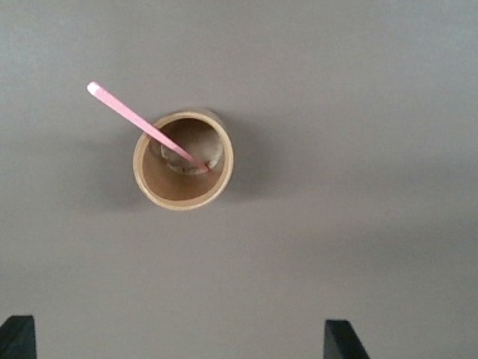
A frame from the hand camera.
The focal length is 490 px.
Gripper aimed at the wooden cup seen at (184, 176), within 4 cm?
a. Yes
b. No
a. Yes

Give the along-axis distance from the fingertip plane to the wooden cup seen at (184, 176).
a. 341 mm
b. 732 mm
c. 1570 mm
a. 341 mm

